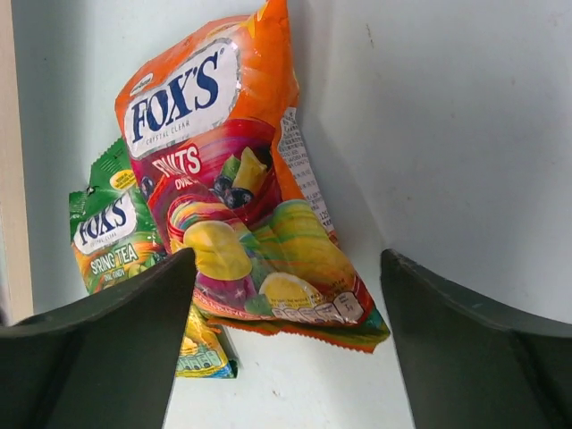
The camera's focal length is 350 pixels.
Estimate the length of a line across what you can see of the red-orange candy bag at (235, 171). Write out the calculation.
Physical span ≈ 13.4 cm
Edges: (193, 33), (285, 331)
Span in pixels = √((285 - 193)² + (331 - 33)²) = 312 px
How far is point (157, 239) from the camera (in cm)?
21.1
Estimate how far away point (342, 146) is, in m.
0.151
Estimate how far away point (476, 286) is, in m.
0.132
